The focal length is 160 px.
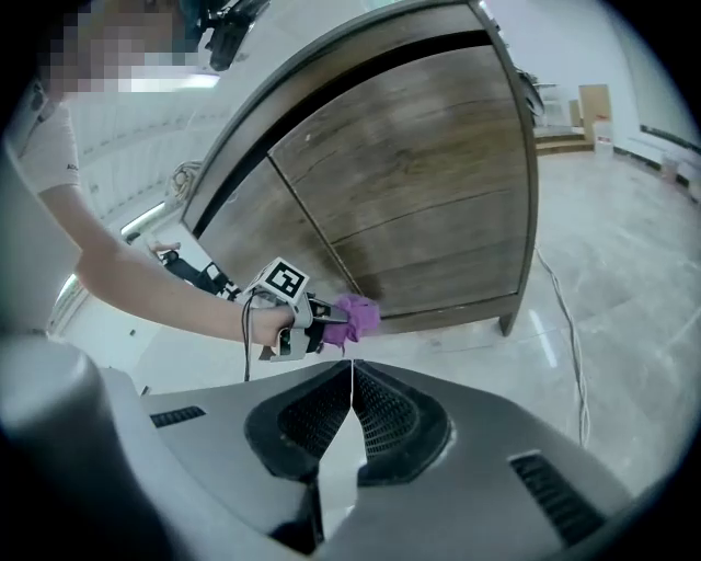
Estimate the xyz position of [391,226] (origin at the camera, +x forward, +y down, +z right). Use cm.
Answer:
(26.6, -9.1, 6.6)

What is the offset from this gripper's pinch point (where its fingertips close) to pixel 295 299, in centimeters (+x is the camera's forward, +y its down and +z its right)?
(13.8, -2.4, -8.0)

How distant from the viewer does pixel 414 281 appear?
33.4cm

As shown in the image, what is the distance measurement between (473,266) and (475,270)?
0.010 metres

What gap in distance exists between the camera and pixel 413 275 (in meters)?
0.325

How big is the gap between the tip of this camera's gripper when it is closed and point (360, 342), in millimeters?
598

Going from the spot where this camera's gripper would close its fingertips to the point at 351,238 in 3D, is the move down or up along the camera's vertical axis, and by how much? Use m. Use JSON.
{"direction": "up", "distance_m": 0.131}

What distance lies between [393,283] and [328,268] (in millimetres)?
146

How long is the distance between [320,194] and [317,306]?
0.630 feet

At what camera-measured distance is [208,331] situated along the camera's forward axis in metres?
0.186

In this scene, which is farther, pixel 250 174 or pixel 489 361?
pixel 489 361

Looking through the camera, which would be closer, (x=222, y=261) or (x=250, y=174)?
(x=250, y=174)

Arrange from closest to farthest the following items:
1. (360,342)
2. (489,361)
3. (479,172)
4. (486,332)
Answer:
(479,172), (489,361), (486,332), (360,342)

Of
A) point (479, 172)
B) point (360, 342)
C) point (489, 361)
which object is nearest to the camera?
point (479, 172)

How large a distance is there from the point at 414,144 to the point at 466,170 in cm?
8.0

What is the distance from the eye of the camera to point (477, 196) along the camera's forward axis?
0.646 feet

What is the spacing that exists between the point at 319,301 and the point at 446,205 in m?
0.263

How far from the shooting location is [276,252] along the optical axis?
35.7cm

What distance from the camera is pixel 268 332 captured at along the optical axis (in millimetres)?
236

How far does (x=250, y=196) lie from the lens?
0.273 m

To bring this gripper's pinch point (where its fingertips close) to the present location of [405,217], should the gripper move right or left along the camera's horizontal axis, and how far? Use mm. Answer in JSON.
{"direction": "right", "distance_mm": 93}

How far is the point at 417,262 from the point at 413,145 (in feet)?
0.644

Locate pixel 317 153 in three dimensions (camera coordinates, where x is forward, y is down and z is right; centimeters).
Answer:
(20.9, -18.8, -5.2)

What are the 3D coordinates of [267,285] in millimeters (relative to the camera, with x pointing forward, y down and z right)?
(231, 7, -125)

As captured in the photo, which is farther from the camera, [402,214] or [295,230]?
[295,230]

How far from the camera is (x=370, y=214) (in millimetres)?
260

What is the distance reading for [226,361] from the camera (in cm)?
104.5
